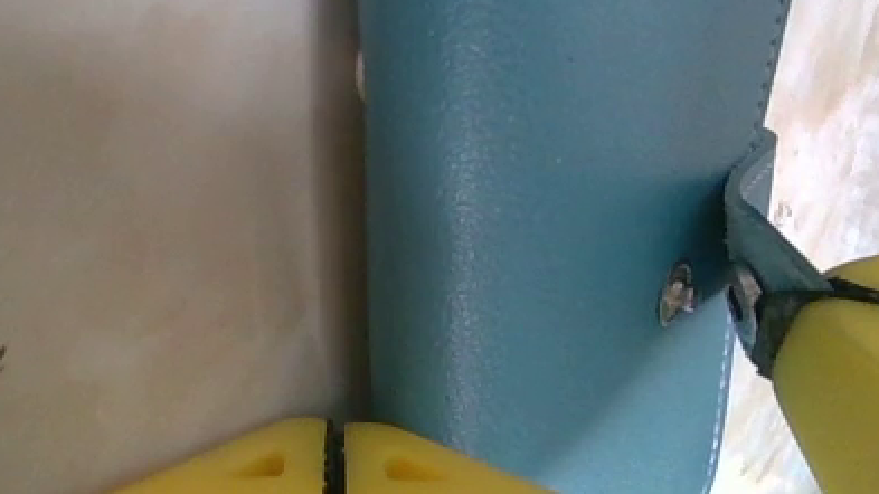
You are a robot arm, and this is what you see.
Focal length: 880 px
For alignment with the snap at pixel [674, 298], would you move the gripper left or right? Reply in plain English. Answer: The snap at pixel [674, 298]? right.
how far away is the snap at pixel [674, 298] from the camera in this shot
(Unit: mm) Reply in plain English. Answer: About 118 millimetres from the camera.
